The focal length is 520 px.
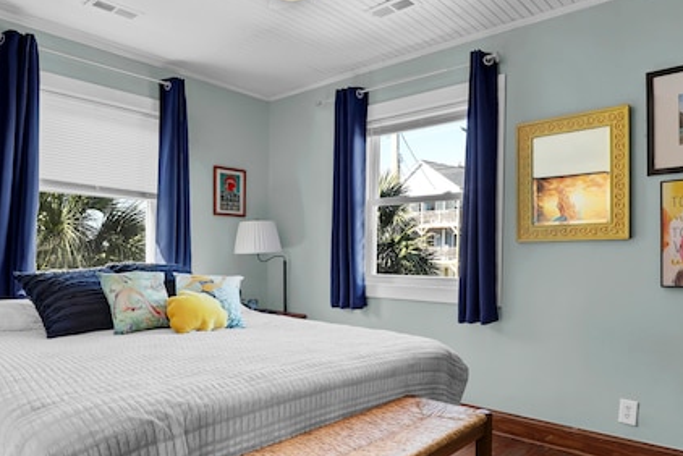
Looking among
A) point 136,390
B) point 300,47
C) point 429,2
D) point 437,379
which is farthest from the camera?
point 300,47

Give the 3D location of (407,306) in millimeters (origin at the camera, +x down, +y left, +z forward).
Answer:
(571, -464, 3785)

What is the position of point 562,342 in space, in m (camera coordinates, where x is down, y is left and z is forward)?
(0.67, -1.27, 3.10)

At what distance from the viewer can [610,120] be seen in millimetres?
2962

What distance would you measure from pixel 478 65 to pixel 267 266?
2.42 meters

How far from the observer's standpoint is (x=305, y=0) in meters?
3.02

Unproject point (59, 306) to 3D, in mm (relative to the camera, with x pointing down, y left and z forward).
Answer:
(399, 1436, 2530)

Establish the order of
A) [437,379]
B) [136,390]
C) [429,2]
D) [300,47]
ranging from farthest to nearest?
[300,47]
[429,2]
[437,379]
[136,390]

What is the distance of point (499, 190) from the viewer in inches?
132

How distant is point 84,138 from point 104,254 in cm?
82

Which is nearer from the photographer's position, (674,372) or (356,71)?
(674,372)

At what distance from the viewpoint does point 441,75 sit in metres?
3.70

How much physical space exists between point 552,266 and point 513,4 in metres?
1.53

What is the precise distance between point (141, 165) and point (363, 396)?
2612 mm

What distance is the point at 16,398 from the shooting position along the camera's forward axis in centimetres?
143

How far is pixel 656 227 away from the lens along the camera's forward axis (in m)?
2.81

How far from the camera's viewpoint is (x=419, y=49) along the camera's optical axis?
3.76 meters

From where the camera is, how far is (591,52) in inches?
121

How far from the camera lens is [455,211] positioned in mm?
3707

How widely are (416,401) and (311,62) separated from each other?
274 cm

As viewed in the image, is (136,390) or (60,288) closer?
(136,390)

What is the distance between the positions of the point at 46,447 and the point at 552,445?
2771 mm

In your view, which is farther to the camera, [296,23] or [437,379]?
[296,23]
